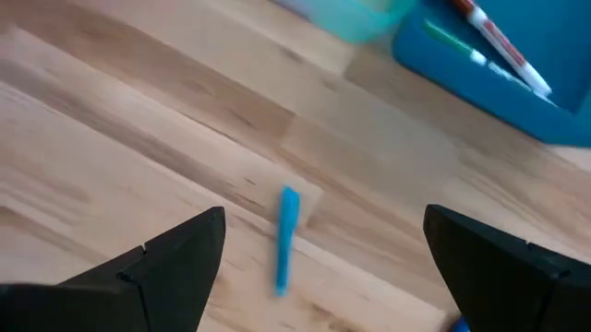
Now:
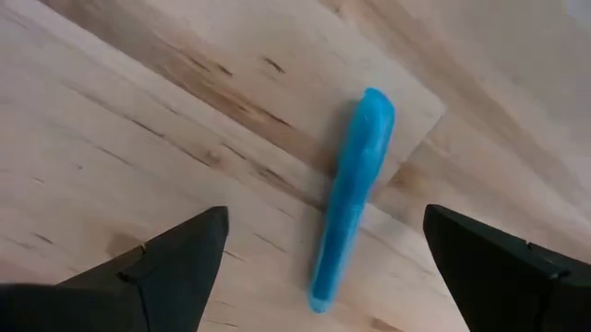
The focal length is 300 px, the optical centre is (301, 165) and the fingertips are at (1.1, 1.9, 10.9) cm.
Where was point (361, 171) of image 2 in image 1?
[287, 220]
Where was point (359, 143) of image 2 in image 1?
[284, 208]
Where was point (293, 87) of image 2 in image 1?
[259, 189]
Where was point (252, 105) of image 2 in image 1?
[243, 197]
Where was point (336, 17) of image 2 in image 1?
[272, 163]
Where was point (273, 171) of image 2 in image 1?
[255, 226]
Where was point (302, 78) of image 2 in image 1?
[262, 186]
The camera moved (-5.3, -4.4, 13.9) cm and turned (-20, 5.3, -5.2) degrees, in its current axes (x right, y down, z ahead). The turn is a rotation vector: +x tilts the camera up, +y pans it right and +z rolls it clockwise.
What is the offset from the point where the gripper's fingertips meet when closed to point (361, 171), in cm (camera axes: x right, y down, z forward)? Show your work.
Same point in image 1: (287, 220)
Lens distortion: small
With the camera's turn undone = (287, 220) rotated by (20, -5.3, 5.2) degrees = (259, 111)
Disparity in x = 259 − 361 = -102 px
Pixels from centre = 259 − 301 = -42 px
Depth = (focal length × move right − pixels from centre × move ahead) / disparity = (300 × (-5.3) − (-42) × 13.9) / (-102) = (-1590 − (-583.8)) / (-102) = -1006.2 / (-102) = 9.9 cm
Right of the camera = (x − centre x) × depth / focal length = (361 − 301) × 9.9 / 300 = 2.0 cm
Down from the camera = (y − centre y) × depth / focal length = (171 − 165) × 9.9 / 300 = 0.2 cm
From the fingertips = (right, down, depth) − fingertips = (2.0, 0.2, 9.9) − (1.1, 1.9, 10.9) = (0.9, -1.7, -1.0) cm
Would closing now pinch that exact spot? no
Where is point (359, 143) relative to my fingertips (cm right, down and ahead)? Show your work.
Same point in image 1: (284, 208)
Lens distortion: small
With the camera's turn undone = (284, 208) rotated by (20, -5.3, 5.2) degrees = (256, 99)
Disparity in x = 256 − 359 = -103 px
Pixels from centre = 256 − 301 = -45 px
Depth = (focal length × move right − pixels from centre × move ahead) / disparity = (300 × (-5.3) − (-45) × 13.9) / (-103) = (-1590 − (-625.5)) / (-103) = -964.5 / (-103) = 9.4 cm
Right of the camera = (x − centre x) × depth / focal length = (359 − 301) × 9.4 / 300 = 1.8 cm
Down from the camera = (y − centre y) × depth / focal length = (143 − 165) × 9.4 / 300 = -0.7 cm
From the fingertips = (right, down, depth) − fingertips = (1.8, -0.7, 9.4) − (1.1, 1.9, 10.9) = (0.7, -2.6, -1.5) cm
Would closing now pinch that exact spot? no
